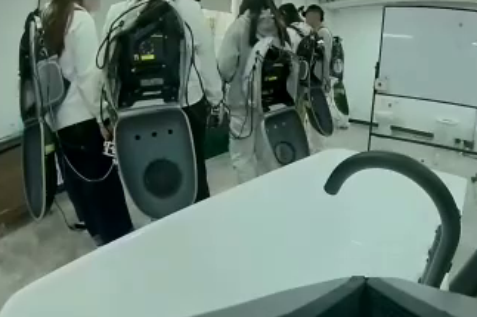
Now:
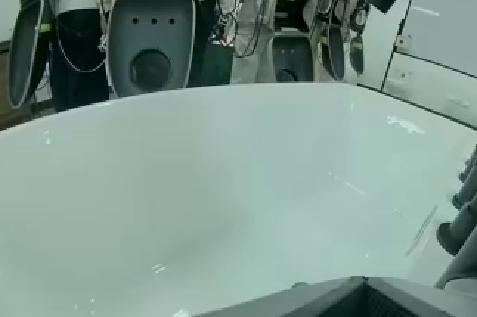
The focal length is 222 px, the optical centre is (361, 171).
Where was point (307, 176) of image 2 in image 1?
[316, 242]
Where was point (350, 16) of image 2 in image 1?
[329, 67]
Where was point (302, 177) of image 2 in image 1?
[311, 245]
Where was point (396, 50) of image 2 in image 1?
[377, 93]
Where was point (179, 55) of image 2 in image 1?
[184, 159]
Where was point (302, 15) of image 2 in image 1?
[286, 89]
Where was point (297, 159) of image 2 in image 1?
[305, 231]
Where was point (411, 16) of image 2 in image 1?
[385, 59]
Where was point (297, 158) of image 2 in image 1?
[305, 230]
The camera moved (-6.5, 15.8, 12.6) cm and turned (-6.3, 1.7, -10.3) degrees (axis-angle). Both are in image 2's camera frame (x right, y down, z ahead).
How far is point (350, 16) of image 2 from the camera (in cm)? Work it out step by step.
Same point in image 1: (329, 67)
Lens distortion: too large to triangulate
Depth ≈ 168.0 cm
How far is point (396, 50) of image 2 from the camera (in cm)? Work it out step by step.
Same point in image 1: (377, 93)
Lens distortion: too large to triangulate
Depth ≈ 191.4 cm
